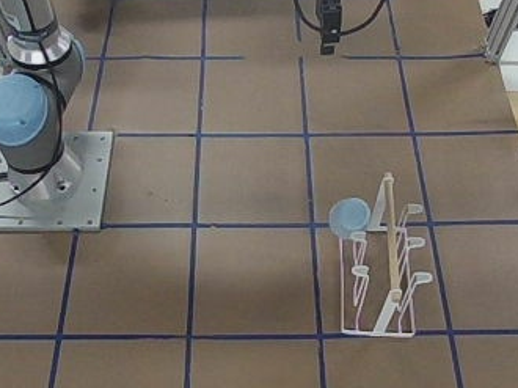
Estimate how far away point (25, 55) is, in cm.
107.0
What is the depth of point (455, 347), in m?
1.048
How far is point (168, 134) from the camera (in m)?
1.300
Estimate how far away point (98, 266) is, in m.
1.136
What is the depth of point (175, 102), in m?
1.348
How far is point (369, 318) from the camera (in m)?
1.075
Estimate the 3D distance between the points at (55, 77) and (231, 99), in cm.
41.6
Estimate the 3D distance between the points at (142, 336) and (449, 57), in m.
0.993
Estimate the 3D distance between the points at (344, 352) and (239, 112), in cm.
61.1
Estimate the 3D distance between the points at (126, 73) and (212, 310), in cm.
65.9
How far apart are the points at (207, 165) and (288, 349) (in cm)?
44.7
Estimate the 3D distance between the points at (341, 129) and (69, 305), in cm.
69.6
